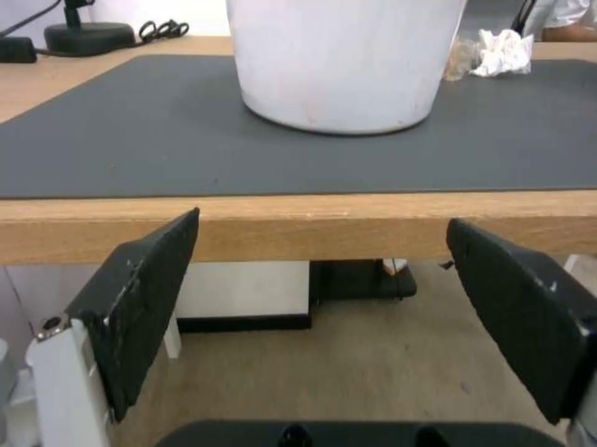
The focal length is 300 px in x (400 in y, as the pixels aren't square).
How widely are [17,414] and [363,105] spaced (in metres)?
0.222

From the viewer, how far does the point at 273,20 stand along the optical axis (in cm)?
21.3

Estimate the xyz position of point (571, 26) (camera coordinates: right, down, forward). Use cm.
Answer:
(144.5, -76.8, 157.1)

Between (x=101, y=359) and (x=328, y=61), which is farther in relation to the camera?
(x=328, y=61)

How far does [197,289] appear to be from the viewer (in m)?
1.059

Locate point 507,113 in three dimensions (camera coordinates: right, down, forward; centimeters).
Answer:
(21.1, -8.1, 29.8)

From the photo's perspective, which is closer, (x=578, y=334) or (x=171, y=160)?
(x=578, y=334)

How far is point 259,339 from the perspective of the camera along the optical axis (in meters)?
1.072

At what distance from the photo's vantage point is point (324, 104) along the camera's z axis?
0.758 ft

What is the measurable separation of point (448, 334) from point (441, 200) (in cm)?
108.0

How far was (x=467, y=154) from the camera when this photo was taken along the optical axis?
22.4cm

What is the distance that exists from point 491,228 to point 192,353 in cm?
103.1

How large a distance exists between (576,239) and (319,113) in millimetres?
174

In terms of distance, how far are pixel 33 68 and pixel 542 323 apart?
1.914 feet

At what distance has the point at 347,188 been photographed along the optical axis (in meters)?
0.188

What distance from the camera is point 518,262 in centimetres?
8.6

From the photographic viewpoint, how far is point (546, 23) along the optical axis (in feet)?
5.489

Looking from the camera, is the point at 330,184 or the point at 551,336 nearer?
the point at 551,336

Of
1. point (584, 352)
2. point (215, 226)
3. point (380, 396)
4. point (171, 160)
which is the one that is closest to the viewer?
point (584, 352)

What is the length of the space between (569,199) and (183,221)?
0.221m

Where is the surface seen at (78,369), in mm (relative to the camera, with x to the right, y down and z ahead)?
(-46, 24, 64)

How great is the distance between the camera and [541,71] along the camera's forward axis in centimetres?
44.8

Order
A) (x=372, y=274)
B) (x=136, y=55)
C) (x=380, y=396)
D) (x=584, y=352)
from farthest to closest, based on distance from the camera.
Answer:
(x=372, y=274) > (x=380, y=396) > (x=136, y=55) > (x=584, y=352)
